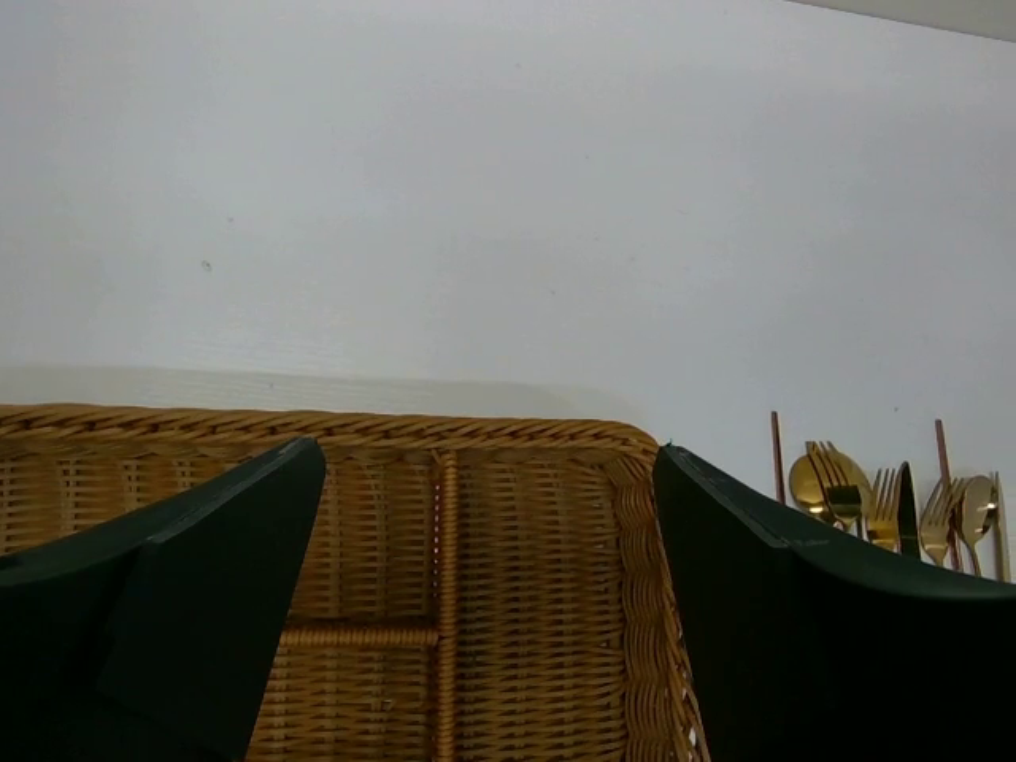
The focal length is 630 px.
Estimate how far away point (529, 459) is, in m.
0.368
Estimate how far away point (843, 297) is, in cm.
46.4
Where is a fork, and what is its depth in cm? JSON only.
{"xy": [842, 496], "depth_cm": 41.3}
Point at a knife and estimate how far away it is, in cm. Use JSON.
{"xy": [908, 507], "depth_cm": 42.9}
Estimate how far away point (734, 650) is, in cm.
9.8
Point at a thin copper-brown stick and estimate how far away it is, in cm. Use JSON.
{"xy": [773, 416], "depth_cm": 42.6}
